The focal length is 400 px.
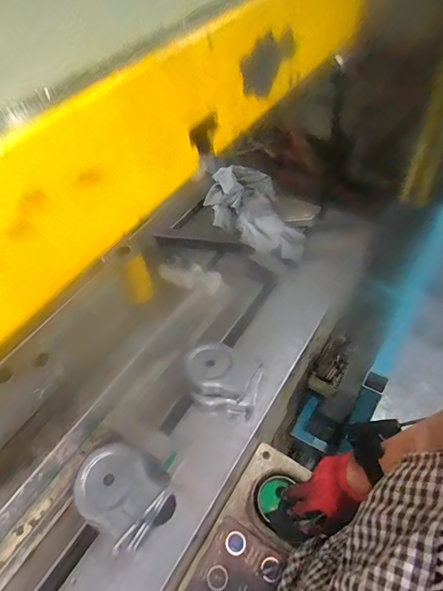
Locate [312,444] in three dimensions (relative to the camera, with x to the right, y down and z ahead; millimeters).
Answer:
(248, 406, 1081)

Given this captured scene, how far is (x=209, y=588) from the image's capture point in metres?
0.555

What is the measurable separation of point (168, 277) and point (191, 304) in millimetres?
62

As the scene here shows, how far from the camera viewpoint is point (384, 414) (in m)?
1.136

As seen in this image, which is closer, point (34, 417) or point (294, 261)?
point (34, 417)

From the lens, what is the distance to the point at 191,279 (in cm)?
67.1

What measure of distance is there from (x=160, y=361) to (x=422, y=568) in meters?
0.503

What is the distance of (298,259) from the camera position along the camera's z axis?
35.24 inches

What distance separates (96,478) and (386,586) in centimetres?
41.1

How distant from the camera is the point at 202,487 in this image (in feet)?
1.981

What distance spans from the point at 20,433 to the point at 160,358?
0.796ft

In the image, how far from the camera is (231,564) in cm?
57.8

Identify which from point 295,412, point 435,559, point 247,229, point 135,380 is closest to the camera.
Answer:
point 435,559

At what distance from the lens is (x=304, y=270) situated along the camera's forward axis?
0.891 meters

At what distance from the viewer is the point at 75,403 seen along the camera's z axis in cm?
57.3

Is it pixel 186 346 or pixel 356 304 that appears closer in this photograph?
pixel 186 346

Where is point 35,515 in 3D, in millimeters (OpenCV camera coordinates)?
(-257, 305, 551)

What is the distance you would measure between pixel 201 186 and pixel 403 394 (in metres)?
0.822

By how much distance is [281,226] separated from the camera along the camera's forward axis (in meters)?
0.924

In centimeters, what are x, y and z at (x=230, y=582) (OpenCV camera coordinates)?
(1.2, 40.7, 56.4)

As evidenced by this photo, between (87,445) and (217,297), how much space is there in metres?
0.313

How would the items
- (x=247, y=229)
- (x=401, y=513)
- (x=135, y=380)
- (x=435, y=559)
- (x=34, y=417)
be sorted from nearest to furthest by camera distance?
(x=435, y=559) < (x=401, y=513) < (x=34, y=417) < (x=135, y=380) < (x=247, y=229)

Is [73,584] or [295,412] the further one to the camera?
[295,412]
